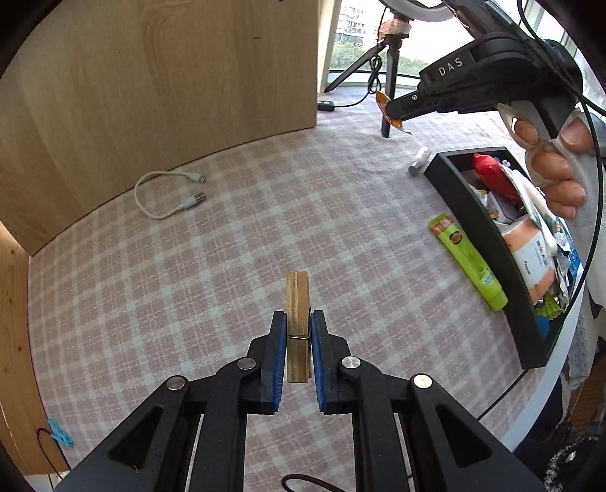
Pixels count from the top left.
How far off is the spot at pixel (434,261) from the spot at pixel (328,189)? Measure in cm. Number only. -> 14.7
Now determine: the spot at pixel (328,189) or the spot at pixel (310,450), which is farther from the camera? -> spot at pixel (328,189)
What is the distance between the spot at pixel (200,146) and the spot at pixel (180,205), measured point to point? Measure in cm. Number only. -> 10.5
What is the depth value of the spot at pixel (200,146)? Measure in cm. Number only. -> 27.7
